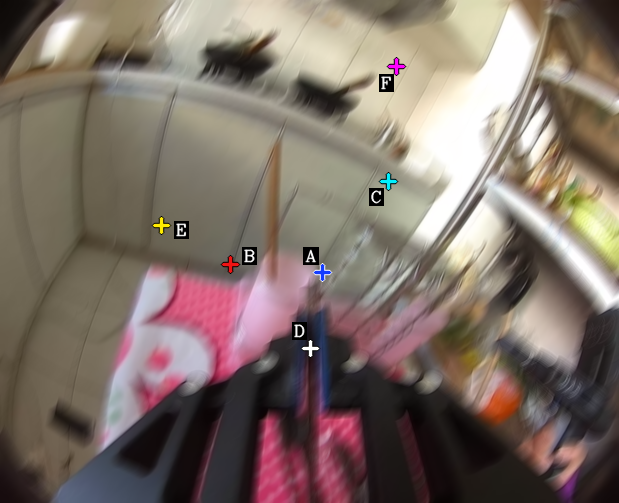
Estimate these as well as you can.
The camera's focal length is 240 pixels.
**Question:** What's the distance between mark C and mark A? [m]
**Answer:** 0.533 meters

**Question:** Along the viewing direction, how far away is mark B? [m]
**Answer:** 1.011 meters

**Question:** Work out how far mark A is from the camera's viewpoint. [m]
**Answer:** 1.157 meters

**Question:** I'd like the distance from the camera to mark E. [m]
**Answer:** 0.809 meters

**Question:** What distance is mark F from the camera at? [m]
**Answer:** 1.027 meters

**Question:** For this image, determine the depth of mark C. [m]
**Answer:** 0.903 meters

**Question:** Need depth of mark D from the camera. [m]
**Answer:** 0.111 meters

